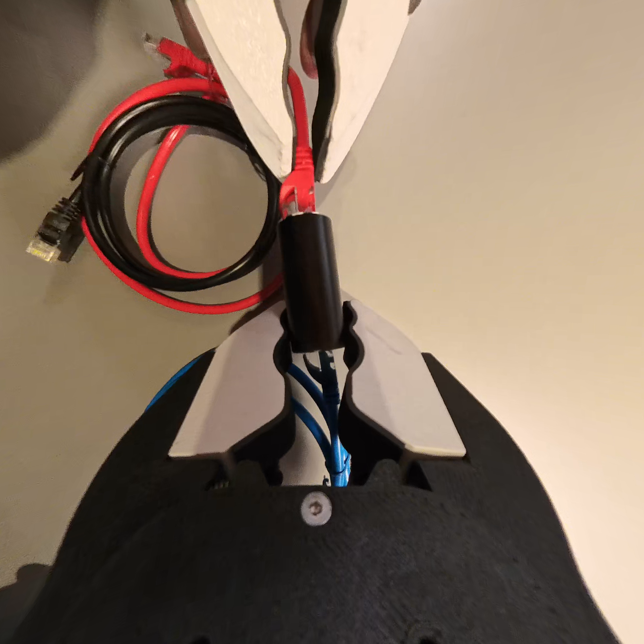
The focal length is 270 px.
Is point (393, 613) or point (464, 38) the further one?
point (464, 38)

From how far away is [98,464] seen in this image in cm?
17.7

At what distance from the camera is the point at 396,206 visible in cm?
18.4

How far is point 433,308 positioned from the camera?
0.601 feet

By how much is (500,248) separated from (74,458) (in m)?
0.32

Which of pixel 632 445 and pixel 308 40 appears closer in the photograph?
pixel 308 40

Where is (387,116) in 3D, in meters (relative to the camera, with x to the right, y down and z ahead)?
(0.045, -0.140, 0.184)

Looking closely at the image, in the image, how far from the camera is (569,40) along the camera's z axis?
0.610 feet

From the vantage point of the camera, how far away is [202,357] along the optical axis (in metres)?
0.09

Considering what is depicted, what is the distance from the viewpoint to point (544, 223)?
185 mm

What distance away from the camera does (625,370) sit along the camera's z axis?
0.604ft

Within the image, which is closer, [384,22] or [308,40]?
[384,22]

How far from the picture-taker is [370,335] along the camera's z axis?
0.332 ft

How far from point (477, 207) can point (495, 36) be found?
11.9cm

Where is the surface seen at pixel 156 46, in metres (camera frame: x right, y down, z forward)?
(-0.109, -0.182, 0.178)

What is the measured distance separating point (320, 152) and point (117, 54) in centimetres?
19.2

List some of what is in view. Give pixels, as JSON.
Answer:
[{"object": "coiled black cord", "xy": [181, 195]}]

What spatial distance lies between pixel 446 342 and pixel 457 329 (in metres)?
0.01
